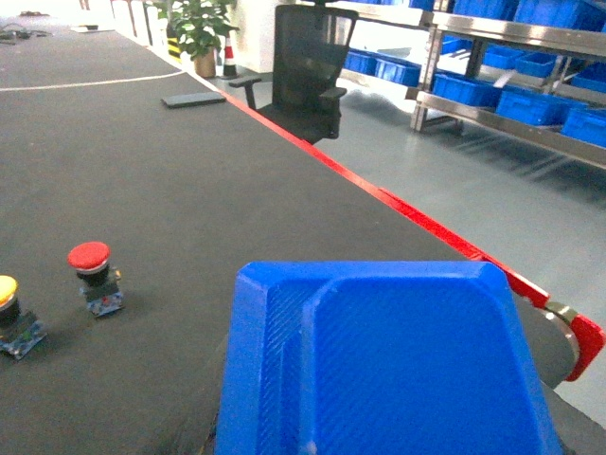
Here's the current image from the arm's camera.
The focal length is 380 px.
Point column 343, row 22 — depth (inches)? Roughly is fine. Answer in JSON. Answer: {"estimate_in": 81}
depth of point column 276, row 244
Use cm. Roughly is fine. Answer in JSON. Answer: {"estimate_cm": 56}
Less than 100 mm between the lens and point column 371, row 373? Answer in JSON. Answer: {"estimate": true}
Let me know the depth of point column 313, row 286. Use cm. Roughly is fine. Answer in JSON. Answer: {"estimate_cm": 8}
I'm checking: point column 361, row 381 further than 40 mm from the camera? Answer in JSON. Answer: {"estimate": true}
